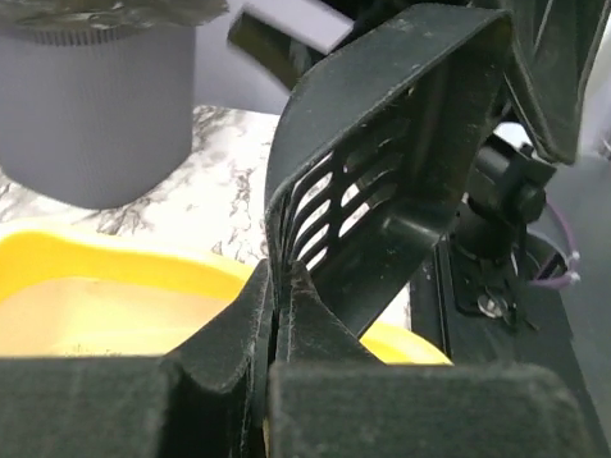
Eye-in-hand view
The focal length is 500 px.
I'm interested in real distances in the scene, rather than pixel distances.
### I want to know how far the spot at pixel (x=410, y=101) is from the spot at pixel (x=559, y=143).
4.9 centimeters

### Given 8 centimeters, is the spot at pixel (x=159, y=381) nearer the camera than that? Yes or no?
yes

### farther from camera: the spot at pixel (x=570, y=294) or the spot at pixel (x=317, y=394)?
the spot at pixel (x=570, y=294)

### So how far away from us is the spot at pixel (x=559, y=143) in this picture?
15.9 centimeters

